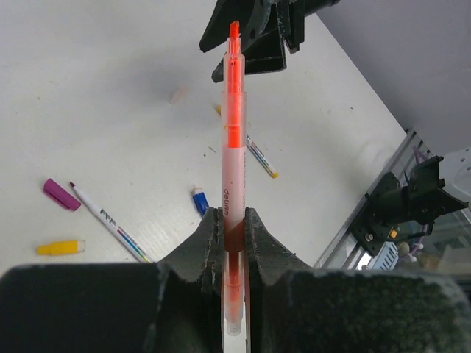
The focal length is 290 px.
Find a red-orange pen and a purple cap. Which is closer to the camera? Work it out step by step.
Red-orange pen: pixel (232, 107), depth ≈ 11.0 cm
Purple cap: pixel (53, 189), depth ≈ 30.2 cm
Compare the depths: 11.0 < 30.2
Answer: red-orange pen
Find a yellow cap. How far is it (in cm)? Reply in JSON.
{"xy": [71, 246], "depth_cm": 29.0}
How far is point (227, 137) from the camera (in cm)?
11.4
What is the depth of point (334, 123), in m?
0.579
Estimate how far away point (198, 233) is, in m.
0.105
